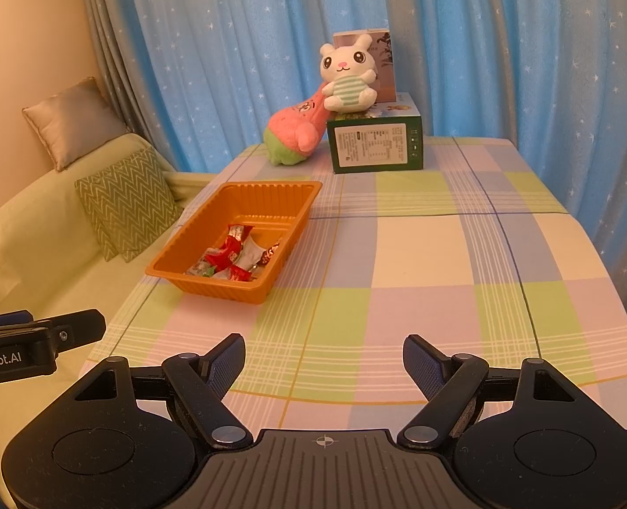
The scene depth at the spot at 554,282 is 38.9cm.
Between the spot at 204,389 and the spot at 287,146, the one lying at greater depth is the spot at 287,146.
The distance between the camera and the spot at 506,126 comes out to 77.5cm.
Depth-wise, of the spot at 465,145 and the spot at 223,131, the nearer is the spot at 465,145.
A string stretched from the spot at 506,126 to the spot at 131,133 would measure 161.1cm.
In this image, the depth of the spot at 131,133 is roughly 139.4cm.
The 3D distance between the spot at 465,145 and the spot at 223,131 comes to 102.4cm.
